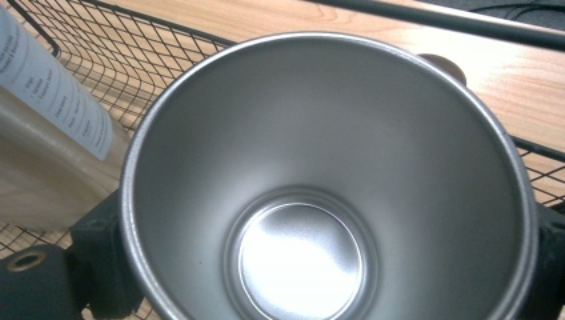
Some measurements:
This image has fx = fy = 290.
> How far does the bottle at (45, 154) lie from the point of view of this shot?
Around 5.5 inches.
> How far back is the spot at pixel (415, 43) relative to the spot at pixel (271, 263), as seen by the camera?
By about 4.6 inches.
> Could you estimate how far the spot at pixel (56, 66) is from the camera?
Approximately 5.6 inches.
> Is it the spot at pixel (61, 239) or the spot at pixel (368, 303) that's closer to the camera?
The spot at pixel (368, 303) is nearer.
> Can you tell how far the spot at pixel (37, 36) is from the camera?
10.6 inches or so.
